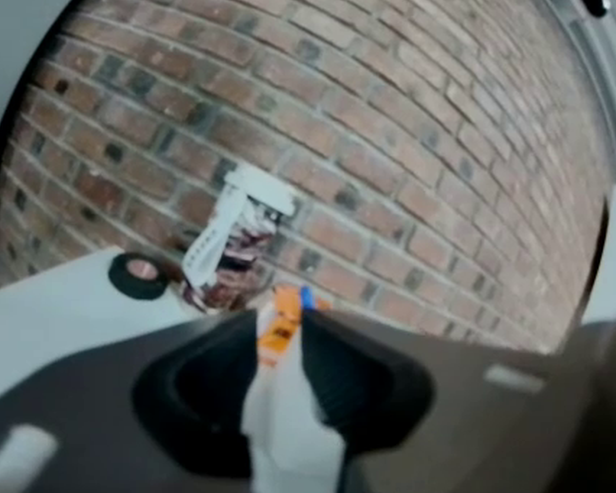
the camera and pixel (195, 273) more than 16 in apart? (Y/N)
N
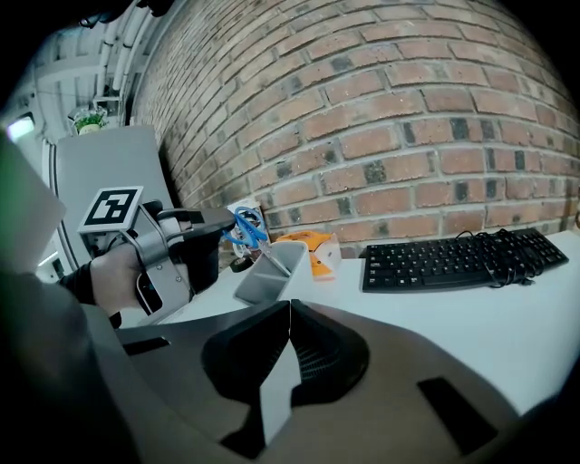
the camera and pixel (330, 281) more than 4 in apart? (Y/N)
Y
